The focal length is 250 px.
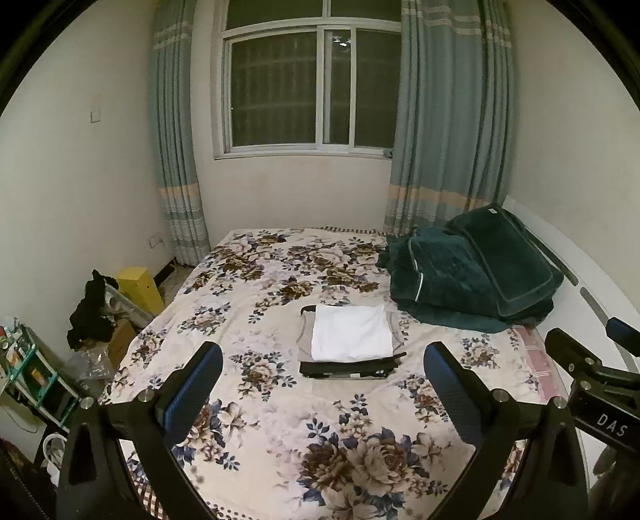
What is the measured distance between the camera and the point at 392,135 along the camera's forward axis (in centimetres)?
146.8

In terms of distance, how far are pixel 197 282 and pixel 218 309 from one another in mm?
258

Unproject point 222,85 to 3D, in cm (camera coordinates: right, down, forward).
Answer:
(-74.2, -139.5, 135.5)

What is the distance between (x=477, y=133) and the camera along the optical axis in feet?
3.709

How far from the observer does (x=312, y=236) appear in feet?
4.871

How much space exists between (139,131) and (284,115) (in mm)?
1167

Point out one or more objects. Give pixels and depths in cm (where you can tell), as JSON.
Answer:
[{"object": "curtained window", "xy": [311, 88]}, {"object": "cluttered shelf", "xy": [28, 367]}, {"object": "yellow box", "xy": [140, 286], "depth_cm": 134.7}, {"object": "floral sheet", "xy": [280, 420], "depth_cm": 59.8}]

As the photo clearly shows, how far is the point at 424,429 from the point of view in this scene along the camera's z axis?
22.08 inches

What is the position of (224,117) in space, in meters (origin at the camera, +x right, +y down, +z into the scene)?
(-0.744, -1.178, 1.529)

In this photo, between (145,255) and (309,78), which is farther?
(145,255)

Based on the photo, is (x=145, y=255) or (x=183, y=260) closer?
(x=145, y=255)

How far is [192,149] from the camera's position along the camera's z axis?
5.195ft

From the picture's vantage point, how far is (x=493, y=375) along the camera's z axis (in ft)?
2.226

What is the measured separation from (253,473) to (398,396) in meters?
0.485

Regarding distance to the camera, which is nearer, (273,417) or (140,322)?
(273,417)

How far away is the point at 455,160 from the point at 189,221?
2.059 meters

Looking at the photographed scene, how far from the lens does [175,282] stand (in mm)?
1870

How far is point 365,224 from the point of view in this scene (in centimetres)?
174.4
